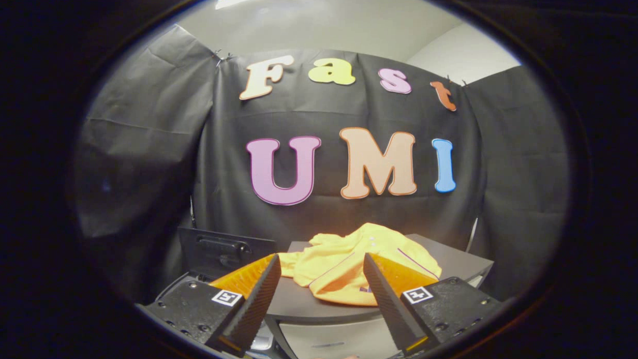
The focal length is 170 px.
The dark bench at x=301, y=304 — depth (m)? 0.147 m
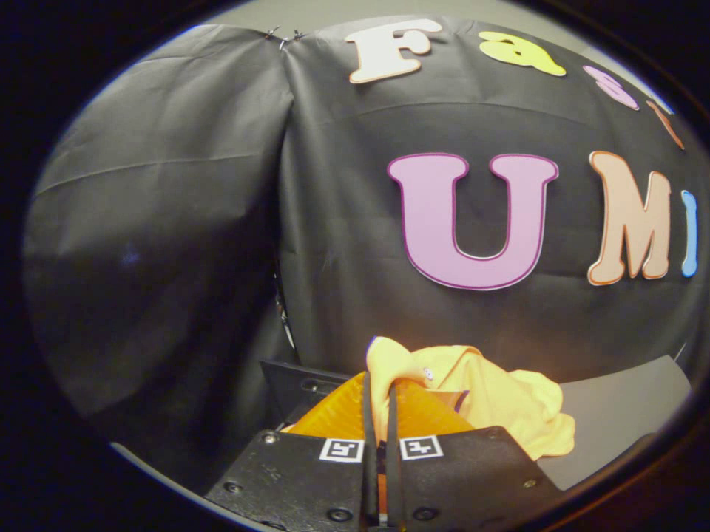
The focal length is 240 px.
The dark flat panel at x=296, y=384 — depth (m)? 0.332 m
